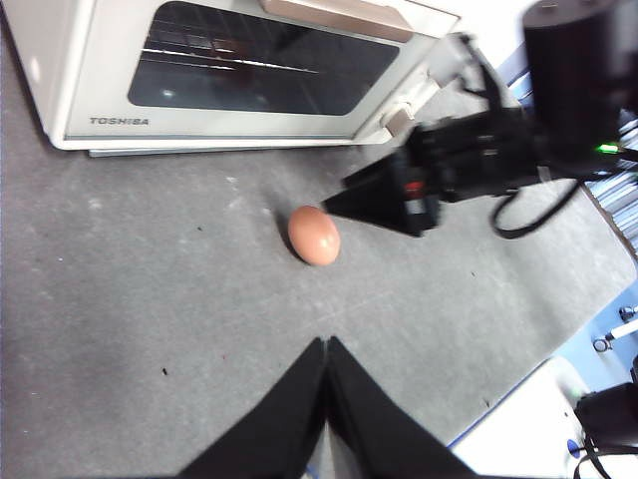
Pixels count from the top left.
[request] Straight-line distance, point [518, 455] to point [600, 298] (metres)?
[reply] Approx. 0.39 m.
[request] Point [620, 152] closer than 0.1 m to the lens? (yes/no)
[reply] No.
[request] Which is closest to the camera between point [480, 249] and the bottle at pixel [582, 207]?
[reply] Not in this picture.
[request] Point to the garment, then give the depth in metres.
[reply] No garment visible.
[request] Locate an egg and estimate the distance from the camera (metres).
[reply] [313, 235], 0.40 m
